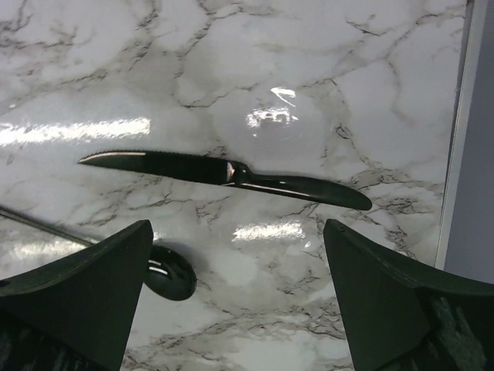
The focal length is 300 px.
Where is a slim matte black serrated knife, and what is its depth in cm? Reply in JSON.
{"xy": [191, 168], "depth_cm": 22.0}
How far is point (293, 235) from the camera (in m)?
0.241
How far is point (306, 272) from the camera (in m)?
0.251
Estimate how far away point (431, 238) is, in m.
0.251
